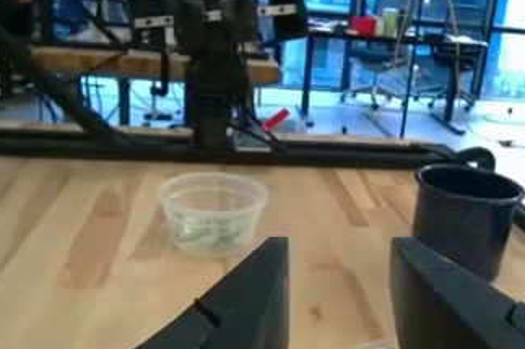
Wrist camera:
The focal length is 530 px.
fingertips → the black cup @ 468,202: 14.6 inches
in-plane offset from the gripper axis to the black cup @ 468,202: right by 5.2 inches, then down by 4.9 inches
